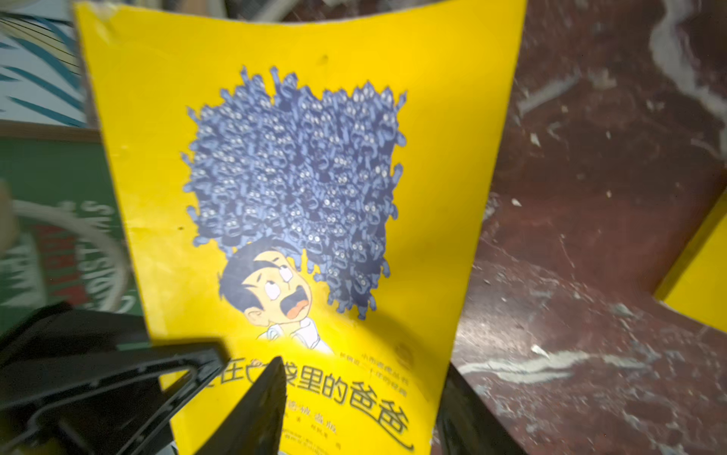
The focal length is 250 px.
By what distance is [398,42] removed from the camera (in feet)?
0.257

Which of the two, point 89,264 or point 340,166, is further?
point 89,264

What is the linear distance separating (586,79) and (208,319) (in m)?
0.255

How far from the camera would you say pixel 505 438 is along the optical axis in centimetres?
6.0

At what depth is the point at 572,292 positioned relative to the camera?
0.572 feet

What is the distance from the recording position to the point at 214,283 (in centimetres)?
12.3

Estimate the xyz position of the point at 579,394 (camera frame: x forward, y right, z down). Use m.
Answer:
(0.178, 0.156, 0.111)

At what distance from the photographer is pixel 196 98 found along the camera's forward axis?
10.1cm

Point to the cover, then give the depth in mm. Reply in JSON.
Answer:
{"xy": [299, 177], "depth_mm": 101}

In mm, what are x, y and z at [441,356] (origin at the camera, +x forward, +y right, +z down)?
(88, 29, 43)

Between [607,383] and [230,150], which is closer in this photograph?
[230,150]

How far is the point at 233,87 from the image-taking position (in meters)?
0.098

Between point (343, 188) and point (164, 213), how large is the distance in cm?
8.5

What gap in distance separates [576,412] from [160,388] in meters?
0.265

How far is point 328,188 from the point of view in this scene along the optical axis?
0.322ft

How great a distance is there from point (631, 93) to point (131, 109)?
0.850 feet

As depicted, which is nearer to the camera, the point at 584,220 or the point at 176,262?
the point at 176,262

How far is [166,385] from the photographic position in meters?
0.130
